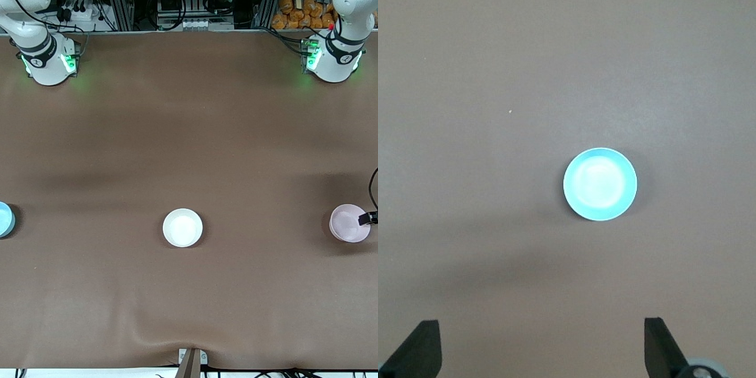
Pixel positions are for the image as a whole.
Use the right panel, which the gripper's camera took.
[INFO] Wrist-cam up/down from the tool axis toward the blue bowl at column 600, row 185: Up.
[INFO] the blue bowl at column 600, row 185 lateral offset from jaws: 7.4 centimeters to the right.
